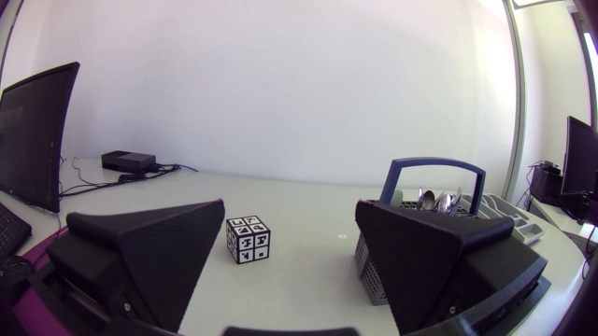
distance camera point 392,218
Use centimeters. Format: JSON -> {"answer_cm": 7.1}
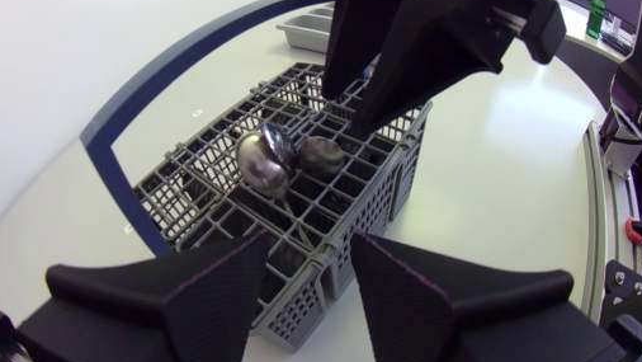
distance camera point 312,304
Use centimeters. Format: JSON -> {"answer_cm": 18.6}
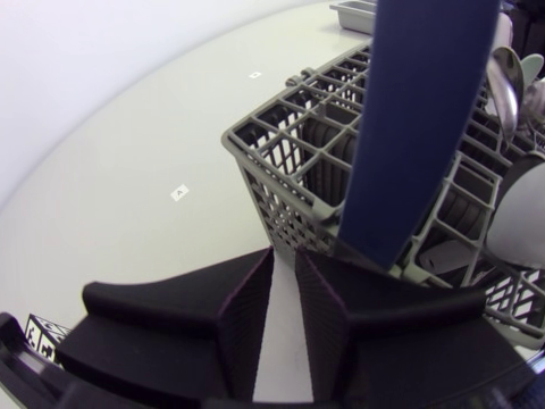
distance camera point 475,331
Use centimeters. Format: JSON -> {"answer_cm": 3.6}
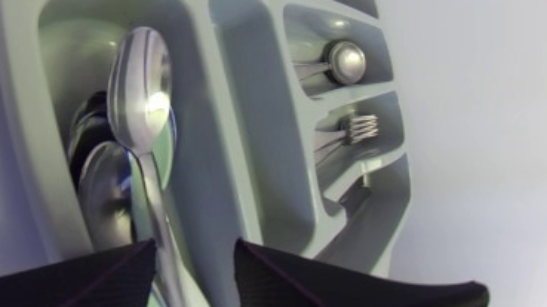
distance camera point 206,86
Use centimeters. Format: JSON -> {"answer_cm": 11.9}
